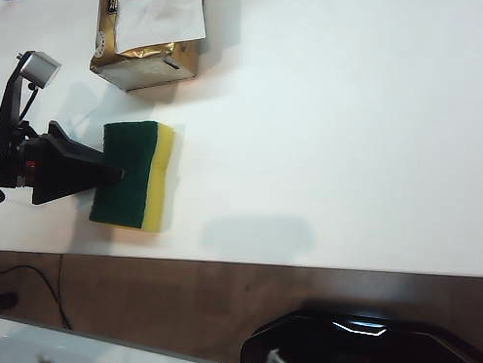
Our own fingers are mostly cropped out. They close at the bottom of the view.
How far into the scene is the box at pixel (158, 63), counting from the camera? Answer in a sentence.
Its depth is about 412 millimeters.
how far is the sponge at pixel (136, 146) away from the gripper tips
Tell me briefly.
341 millimeters away.
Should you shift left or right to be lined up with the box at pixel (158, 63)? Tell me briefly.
Hmm, left.
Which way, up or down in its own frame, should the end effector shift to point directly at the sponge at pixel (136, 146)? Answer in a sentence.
Move down.
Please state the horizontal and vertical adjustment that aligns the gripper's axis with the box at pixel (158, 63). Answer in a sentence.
It's 41 millimeters left and 35 millimeters down in the gripper's frame.
